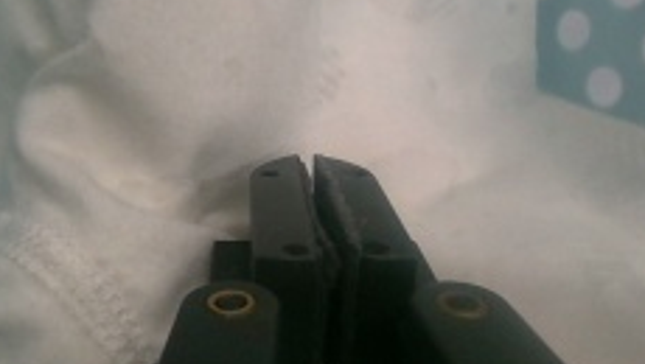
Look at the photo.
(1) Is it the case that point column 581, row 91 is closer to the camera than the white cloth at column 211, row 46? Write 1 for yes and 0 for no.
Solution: 0
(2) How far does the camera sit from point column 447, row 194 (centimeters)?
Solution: 12.1
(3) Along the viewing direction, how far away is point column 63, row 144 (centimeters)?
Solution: 7.4
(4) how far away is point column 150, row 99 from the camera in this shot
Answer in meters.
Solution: 0.077
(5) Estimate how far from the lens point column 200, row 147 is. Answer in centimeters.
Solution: 8.2
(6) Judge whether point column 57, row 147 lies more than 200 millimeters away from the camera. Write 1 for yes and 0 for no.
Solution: 0
